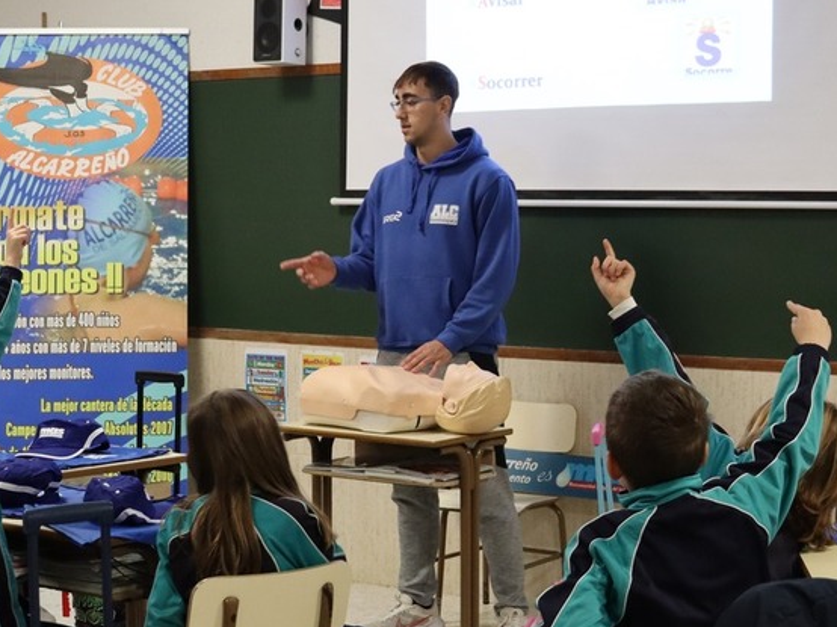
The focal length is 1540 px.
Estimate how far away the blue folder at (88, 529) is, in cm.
327.9
